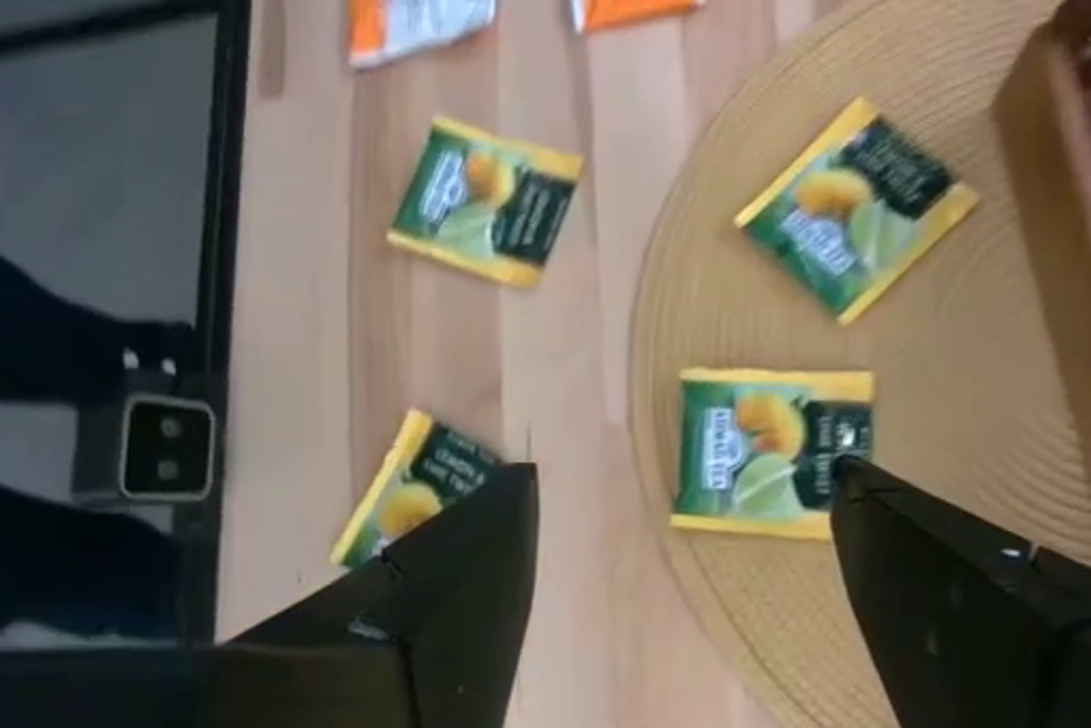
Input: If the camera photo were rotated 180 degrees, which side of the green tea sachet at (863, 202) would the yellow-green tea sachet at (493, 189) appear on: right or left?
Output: Right.
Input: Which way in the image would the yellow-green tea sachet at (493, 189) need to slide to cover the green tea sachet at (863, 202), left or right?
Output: Right.
